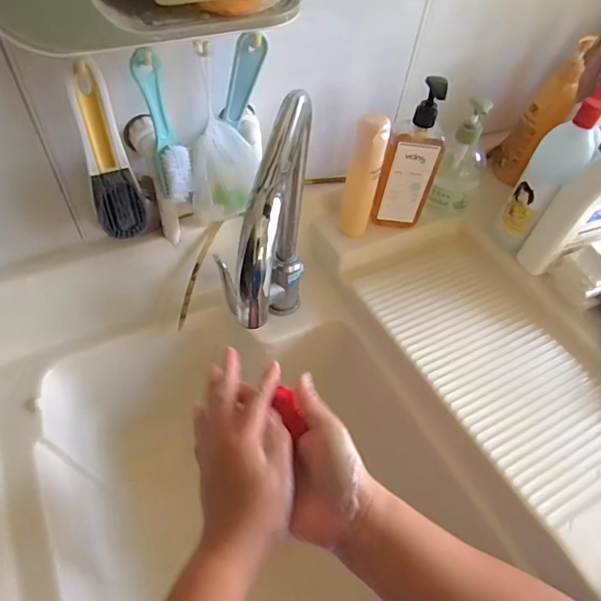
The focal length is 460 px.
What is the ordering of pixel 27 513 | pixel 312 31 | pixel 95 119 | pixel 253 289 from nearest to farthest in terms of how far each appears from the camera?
pixel 253 289 < pixel 95 119 < pixel 27 513 < pixel 312 31

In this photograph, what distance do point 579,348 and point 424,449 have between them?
244 mm

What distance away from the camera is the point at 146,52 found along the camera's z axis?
0.40 metres

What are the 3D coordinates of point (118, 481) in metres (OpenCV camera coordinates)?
(-0.235, 0.234, 0.590)

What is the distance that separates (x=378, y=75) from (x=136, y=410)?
1.783 feet

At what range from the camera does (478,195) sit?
770 mm

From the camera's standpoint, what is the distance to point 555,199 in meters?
0.57

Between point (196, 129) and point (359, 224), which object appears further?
point (359, 224)

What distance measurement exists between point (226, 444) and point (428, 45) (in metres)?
0.56

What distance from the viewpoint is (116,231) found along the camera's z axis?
0.50m

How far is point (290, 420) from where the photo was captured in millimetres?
360

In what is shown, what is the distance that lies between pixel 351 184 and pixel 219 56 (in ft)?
0.71

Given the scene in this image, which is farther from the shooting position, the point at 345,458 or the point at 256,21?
the point at 256,21

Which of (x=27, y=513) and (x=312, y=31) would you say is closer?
(x=27, y=513)

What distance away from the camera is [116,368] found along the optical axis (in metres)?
0.59

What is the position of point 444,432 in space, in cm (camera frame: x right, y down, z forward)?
(16.5, 15.2, 52.6)

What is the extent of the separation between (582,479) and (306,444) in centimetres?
32.1

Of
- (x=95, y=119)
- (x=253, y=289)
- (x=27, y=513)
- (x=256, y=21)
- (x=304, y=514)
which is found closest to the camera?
(x=253, y=289)

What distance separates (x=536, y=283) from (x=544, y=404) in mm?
185

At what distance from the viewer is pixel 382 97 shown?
24.29 inches

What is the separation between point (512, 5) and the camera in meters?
0.63

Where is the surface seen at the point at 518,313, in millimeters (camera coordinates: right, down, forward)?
(300, 17, 629)

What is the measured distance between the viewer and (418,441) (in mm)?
554
